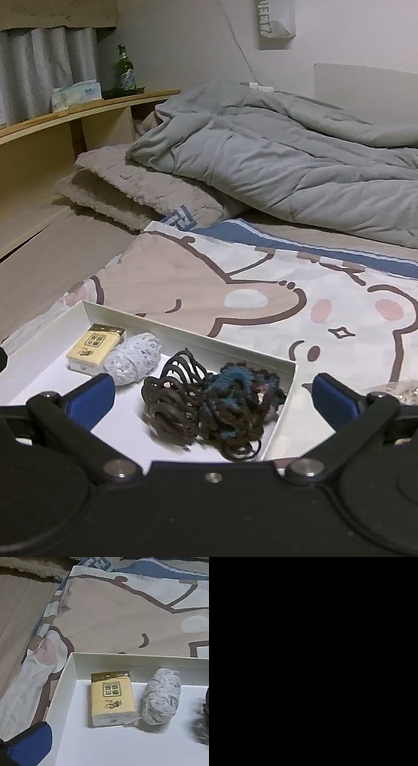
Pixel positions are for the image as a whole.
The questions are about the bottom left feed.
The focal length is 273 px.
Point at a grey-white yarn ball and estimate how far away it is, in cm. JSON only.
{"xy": [160, 701], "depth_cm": 31.3}
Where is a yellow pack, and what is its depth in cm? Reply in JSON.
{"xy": [112, 697], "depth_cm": 33.6}
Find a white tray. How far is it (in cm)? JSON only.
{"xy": [178, 662], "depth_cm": 36.8}
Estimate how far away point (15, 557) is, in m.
0.59
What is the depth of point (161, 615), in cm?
50.5
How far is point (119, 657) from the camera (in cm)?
36.7
